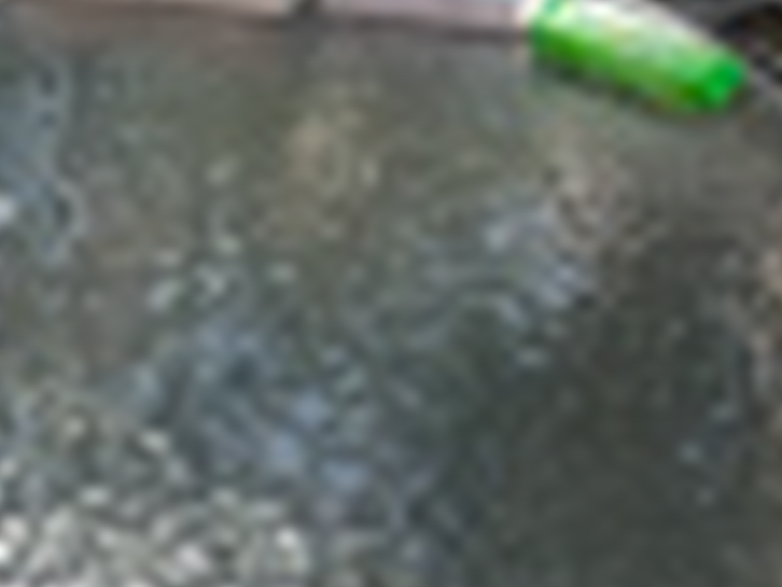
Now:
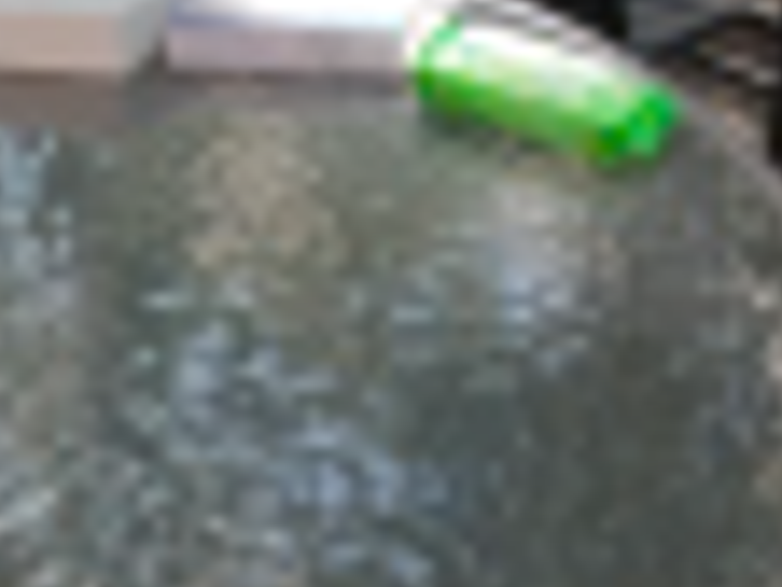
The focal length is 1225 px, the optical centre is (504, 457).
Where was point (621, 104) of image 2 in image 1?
[702, 66]
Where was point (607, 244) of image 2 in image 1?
[680, 191]
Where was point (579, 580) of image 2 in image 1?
[679, 394]
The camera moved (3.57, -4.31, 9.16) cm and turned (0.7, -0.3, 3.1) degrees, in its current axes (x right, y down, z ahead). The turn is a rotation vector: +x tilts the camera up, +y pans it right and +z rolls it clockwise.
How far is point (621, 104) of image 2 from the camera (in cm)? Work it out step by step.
Match in image 1: (702, 66)
Lens distortion: too large to triangulate
Estimated depth ≈ 40.0 cm
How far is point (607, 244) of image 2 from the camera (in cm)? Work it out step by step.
Match in image 1: (680, 191)
Lens distortion: too large to triangulate
Estimated depth ≈ 36.3 cm
